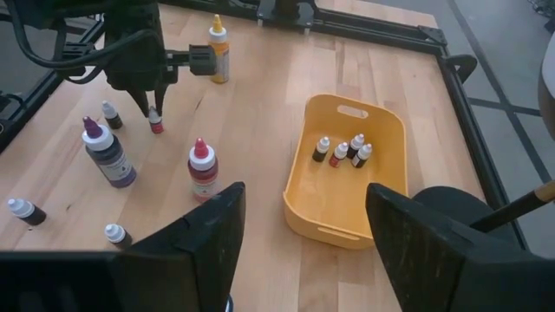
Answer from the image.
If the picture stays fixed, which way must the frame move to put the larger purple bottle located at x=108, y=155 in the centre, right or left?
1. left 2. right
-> 1. left
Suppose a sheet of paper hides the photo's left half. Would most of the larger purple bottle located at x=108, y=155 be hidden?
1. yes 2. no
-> 1. yes
